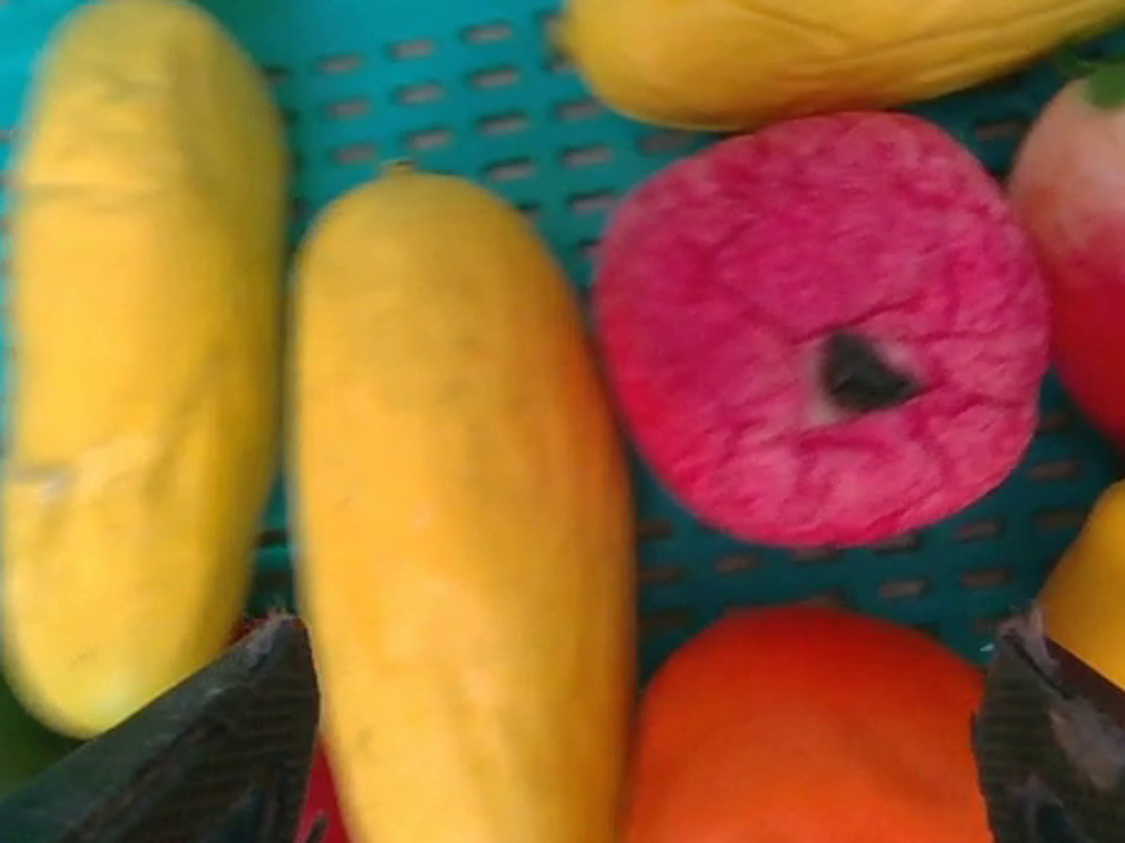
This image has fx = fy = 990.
Input: With columns numbered from the left edge, is the column shift that would bring the red fruit at (819, 293) to the centre positive or negative?
[A] positive [B] negative
Output: B
Input: Turn the image a quarter turn anticlockwise: which of the orange fruit at (804, 779) or the red fruit at (819, 293) is then nearer the left-hand edge?
[A] the red fruit [B] the orange fruit
Output: A
